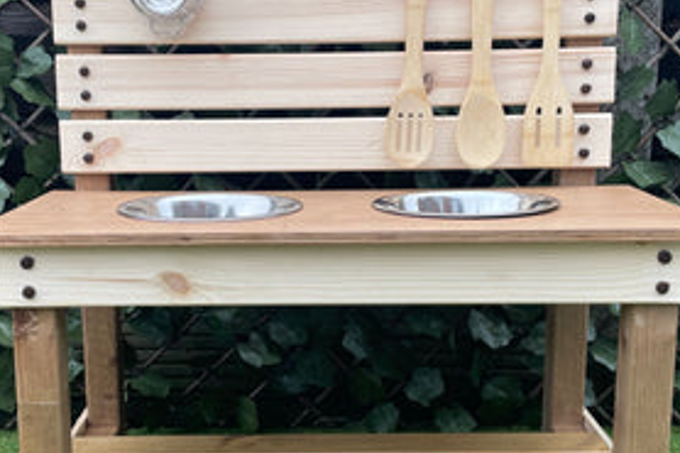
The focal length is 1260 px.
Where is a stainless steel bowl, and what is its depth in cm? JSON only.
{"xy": [465, 204], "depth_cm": 145.2}
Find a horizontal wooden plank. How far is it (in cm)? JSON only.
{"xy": [343, 221], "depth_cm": 131.4}
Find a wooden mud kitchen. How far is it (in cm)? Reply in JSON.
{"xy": [346, 96], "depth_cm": 156.3}
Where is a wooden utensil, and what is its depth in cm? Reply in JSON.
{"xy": [483, 79], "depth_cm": 152.4}
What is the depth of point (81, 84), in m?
1.561
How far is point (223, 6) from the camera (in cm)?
153.8
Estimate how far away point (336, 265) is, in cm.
129.9
